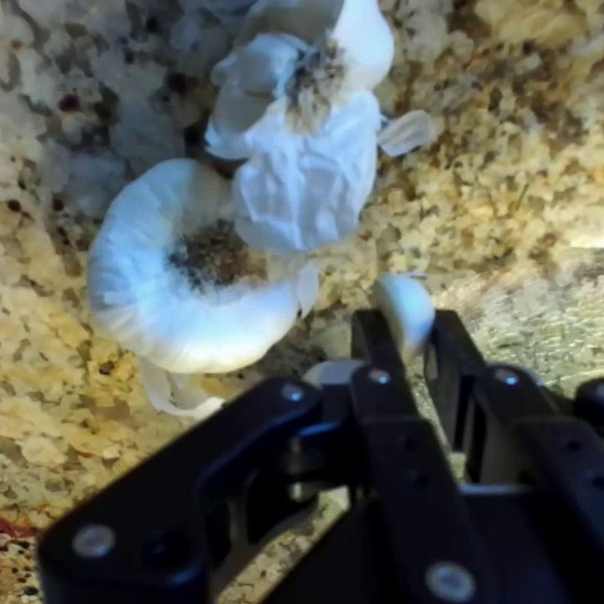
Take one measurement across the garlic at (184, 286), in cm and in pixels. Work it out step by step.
Physical size ≈ 5.8 cm
Opposite edges: (108, 210), (258, 359)
Size in pixels = √((258 − 108)² + (359 − 210)²) = 211 px
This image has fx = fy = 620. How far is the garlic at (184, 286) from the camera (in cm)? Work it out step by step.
Distance = focal length × physical size ÷ size in pixels = 620 × 5.8 ÷ 211 = 17.0 cm
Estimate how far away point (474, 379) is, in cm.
12.9
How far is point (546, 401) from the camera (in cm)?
12.0
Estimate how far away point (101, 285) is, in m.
0.161
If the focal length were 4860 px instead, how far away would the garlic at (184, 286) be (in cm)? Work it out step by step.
Distance = focal length × physical size ÷ size in pixels = 4860 × 5.8 ÷ 211 = 133.6 cm
